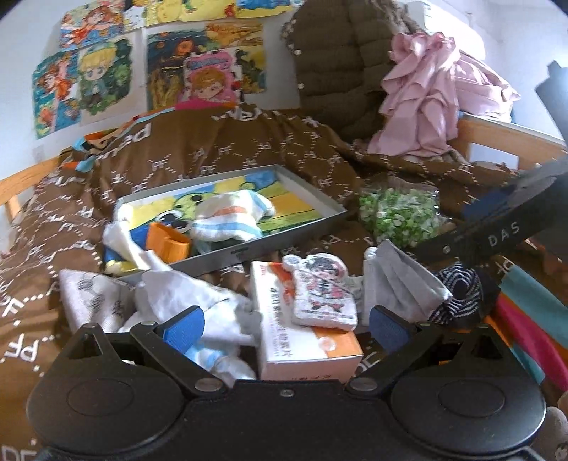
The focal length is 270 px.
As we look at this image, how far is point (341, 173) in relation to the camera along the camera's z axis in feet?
1.87

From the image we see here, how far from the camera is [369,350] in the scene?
9.02 inches

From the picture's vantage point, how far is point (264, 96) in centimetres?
106.7

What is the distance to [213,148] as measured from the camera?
600 mm

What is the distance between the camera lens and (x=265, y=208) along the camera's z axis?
38.8cm

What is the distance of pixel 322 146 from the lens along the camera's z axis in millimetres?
635

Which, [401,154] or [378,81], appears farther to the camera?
[378,81]

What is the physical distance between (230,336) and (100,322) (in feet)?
0.40

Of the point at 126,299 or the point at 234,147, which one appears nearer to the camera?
the point at 126,299

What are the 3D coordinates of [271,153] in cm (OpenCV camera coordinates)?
(-4.0, -22.5, 62.7)

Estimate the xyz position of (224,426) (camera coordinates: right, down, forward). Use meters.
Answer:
(-0.013, 0.038, 0.045)

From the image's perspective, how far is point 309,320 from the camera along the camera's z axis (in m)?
0.20

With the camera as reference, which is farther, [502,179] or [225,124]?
[225,124]

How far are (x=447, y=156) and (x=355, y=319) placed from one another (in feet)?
1.69

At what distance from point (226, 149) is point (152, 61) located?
69.7 centimetres

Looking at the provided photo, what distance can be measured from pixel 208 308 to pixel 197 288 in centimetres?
2.0

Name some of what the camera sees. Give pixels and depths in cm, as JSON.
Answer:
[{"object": "striped white cloth", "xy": [231, 216], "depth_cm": 33.1}, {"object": "grey cloth", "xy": [397, 283], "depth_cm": 23.8}, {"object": "grey tray", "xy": [284, 233], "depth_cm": 36.4}, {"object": "striped sock", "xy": [458, 294], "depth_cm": 23.9}, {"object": "orange cup", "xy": [170, 243], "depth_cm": 30.2}, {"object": "brown bedspread", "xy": [220, 149], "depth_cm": 60.7}]

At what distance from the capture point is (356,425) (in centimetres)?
4.5
